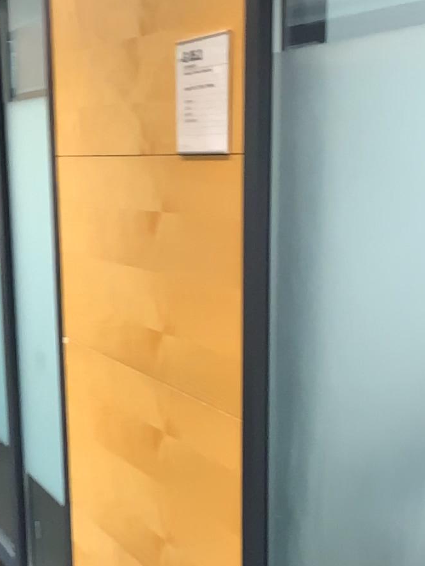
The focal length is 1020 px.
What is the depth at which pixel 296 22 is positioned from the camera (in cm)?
191

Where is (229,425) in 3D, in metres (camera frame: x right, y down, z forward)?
(0.04, 0.29, 2.07)

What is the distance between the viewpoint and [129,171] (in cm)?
234

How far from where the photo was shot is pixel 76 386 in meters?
2.58

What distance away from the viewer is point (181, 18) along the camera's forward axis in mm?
2029

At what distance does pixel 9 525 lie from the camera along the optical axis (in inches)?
145

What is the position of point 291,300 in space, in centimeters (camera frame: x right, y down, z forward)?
(14, 3, 188)

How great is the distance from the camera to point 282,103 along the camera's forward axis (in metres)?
1.84

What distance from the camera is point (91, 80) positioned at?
2.37m

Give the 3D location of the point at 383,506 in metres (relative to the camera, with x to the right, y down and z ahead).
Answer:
(0.27, 0.35, 1.59)

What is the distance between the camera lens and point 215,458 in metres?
2.11

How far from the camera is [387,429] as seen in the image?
1565 millimetres

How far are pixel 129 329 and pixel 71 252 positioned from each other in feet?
0.79
